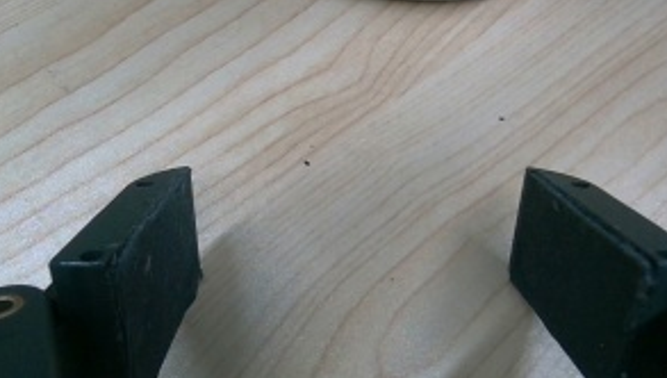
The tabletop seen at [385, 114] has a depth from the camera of 12.5 cm.
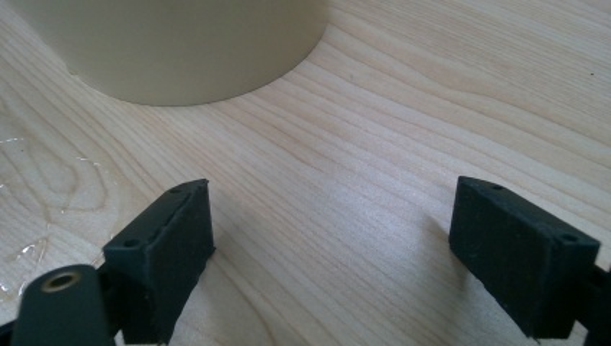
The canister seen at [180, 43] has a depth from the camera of 10.2 cm.
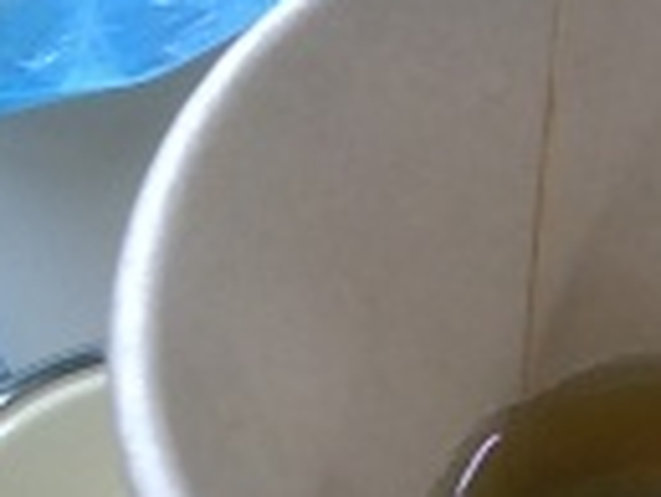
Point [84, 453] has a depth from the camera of 32.3 cm.
